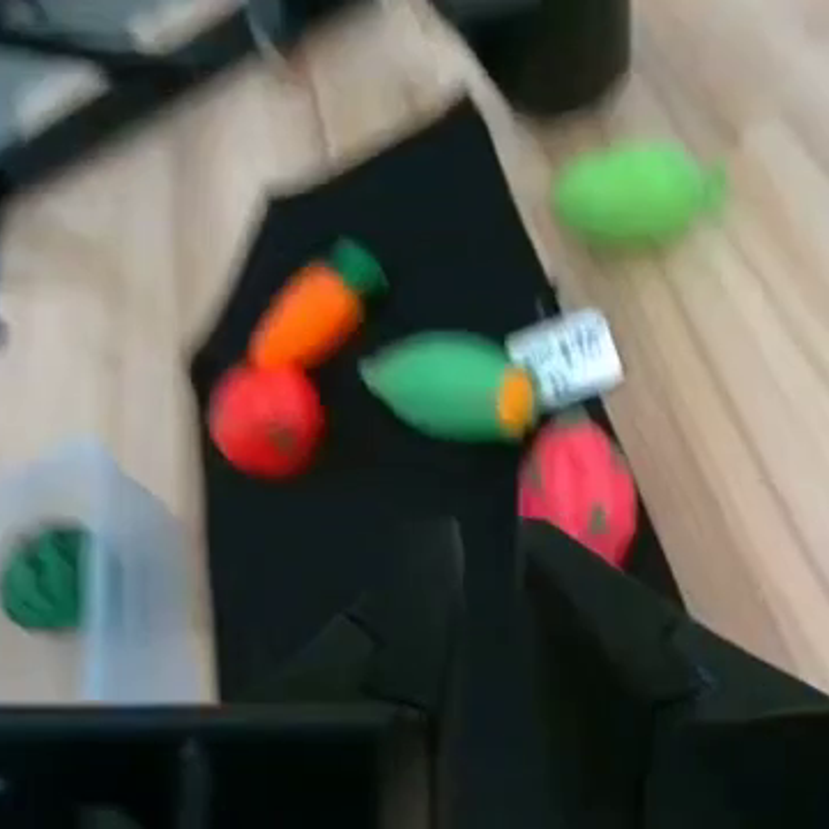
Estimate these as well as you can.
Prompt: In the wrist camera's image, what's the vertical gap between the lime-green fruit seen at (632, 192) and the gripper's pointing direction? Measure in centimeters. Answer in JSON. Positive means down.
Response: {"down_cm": -3.2}

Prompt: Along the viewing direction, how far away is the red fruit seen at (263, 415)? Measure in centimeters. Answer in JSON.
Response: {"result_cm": 38.6}

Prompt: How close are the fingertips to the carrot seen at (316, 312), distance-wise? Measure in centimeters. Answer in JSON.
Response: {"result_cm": 33.1}

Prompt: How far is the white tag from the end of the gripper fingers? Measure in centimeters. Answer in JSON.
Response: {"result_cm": 27.2}

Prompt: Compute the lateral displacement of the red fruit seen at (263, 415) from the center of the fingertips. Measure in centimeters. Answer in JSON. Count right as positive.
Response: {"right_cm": -9.2}

